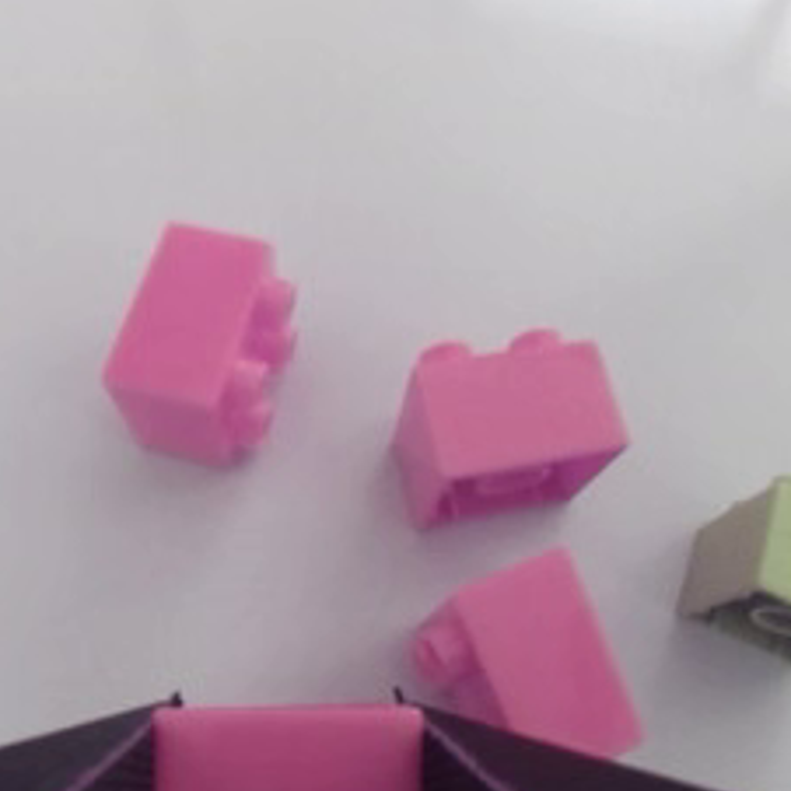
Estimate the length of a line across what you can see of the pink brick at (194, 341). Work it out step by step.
Physical span: about 2.6 cm
Opposite edges: (124, 320), (278, 368)
Span in pixels = sqrt((278 - 124)^2 + (368 - 320)^2) = 161 px
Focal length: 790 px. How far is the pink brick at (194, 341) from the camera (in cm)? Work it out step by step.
Distance from the camera = focal length * physical span / span in pixels = 790 * 2.6 / 161 = 12.8 cm
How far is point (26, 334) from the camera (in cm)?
15.7
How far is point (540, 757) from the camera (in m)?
0.072
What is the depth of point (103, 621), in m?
0.141
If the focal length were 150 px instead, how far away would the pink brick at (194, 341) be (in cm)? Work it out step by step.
Distance from the camera = focal length * physical span / span in pixels = 150 * 2.6 / 161 = 2.4 cm
